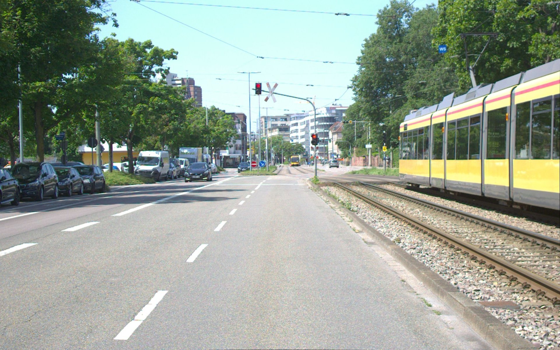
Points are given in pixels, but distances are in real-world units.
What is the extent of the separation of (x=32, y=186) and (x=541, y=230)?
26.0 meters

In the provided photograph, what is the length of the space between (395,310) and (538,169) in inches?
493

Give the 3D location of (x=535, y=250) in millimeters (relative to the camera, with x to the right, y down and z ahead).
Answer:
(4192, 1280, 16296)

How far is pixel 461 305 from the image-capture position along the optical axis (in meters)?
9.72

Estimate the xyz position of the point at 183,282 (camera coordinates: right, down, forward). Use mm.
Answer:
(-1149, 1339, 12103)

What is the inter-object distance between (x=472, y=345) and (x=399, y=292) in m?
3.13

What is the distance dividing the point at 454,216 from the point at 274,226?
610cm

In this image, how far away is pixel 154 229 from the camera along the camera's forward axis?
822 inches

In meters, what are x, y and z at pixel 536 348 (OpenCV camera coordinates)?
(1.96, 1.33, 7.59)

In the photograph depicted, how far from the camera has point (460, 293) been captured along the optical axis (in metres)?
10.3

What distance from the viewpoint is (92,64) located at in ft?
178

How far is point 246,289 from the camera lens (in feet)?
37.8

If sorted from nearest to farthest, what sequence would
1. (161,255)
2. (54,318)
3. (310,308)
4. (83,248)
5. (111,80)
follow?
(54,318)
(310,308)
(161,255)
(83,248)
(111,80)

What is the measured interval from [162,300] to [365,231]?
33.2ft

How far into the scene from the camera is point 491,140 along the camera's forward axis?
26.6 m

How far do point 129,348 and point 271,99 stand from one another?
2213 inches

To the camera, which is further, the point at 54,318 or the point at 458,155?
the point at 458,155

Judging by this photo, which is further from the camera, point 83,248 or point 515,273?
point 83,248

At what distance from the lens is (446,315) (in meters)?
9.56

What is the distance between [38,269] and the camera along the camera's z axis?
13.4m

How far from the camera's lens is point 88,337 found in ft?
27.3

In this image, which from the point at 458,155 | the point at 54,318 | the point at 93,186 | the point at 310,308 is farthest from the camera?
the point at 93,186

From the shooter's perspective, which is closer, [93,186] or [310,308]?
[310,308]
